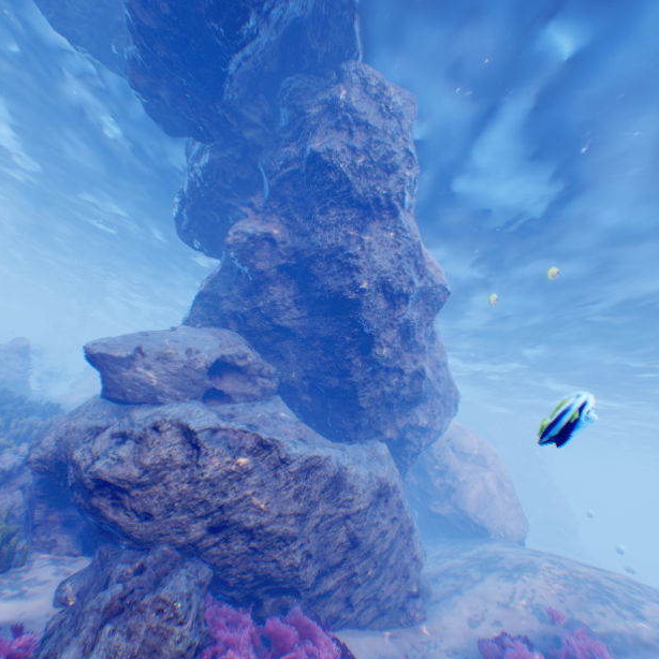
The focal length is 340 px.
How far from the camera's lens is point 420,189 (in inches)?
492

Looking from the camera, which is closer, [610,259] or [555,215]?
[555,215]

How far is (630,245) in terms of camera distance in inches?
495

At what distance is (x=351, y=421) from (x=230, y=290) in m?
4.94

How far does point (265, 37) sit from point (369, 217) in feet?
13.4

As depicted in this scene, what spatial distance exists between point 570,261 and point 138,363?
15.9m

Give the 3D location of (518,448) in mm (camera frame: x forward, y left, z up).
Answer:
(39704, -21615, -13525)

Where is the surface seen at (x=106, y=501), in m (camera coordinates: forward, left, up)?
(4.98, 3.26, -2.51)

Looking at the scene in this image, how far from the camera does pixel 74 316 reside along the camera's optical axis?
55.3m

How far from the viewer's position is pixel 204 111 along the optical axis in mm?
8111

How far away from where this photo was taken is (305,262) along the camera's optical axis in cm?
871

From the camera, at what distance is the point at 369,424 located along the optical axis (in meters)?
9.37

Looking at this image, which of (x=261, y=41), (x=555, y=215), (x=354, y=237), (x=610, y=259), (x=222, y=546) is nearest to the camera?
(x=222, y=546)

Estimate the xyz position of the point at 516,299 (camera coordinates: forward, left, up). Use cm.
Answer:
(1787, -965, 154)

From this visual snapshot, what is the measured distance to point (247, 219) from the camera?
359 inches

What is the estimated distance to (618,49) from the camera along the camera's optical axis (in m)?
7.48

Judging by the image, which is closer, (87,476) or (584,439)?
(87,476)

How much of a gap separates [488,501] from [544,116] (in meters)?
14.4

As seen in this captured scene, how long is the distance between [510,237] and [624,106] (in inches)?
218

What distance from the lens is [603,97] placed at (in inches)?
330

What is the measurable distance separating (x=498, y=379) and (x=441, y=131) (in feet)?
85.2

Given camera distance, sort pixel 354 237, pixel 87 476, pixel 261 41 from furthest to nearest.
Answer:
pixel 354 237 > pixel 261 41 > pixel 87 476

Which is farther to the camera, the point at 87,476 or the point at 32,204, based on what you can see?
the point at 32,204
